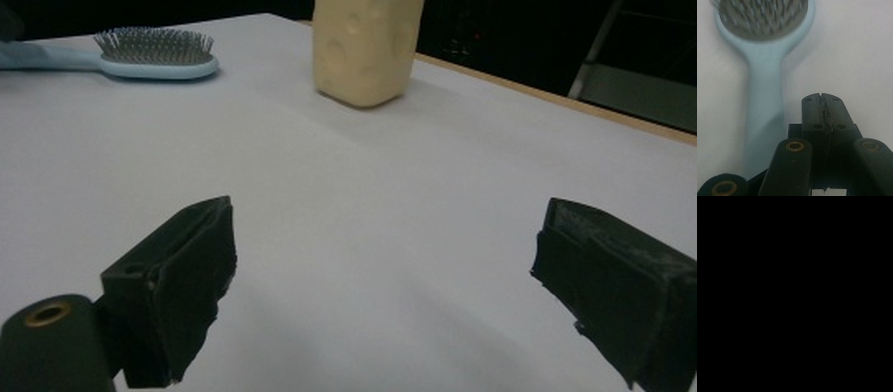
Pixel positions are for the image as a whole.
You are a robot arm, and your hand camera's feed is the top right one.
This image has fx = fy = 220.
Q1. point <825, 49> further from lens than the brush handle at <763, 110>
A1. yes

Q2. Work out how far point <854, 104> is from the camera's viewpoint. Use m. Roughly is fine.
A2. 0.15 meters

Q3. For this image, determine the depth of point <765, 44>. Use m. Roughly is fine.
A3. 0.13 meters

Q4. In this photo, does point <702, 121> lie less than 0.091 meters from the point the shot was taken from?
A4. no

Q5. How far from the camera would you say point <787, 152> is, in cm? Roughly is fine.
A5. 7 centimeters

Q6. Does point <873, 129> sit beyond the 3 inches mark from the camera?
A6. yes

